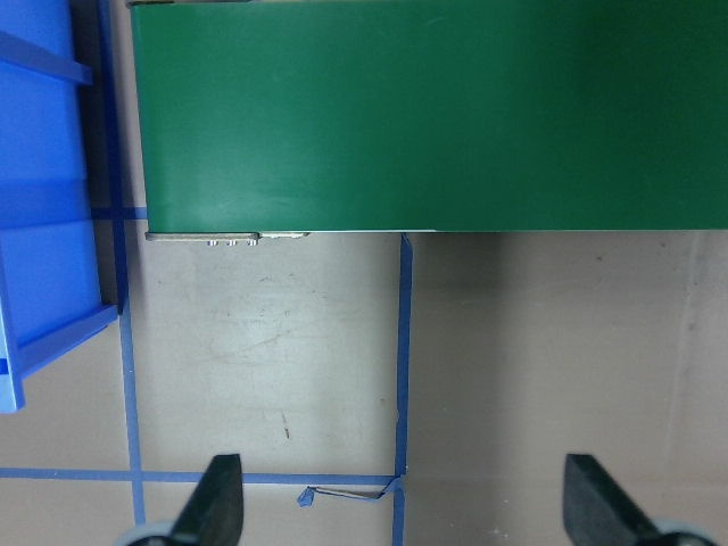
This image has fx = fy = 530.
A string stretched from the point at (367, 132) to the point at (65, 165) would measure 22.8 cm.
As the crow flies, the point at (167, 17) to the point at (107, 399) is 31.9 cm.
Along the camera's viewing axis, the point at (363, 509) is 48.2 cm out.
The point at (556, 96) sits 34.9 cm from the camera.
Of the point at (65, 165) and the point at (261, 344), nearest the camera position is the point at (65, 165).
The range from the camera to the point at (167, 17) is 33.9 cm.
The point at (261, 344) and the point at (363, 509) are 18.0 cm apart.
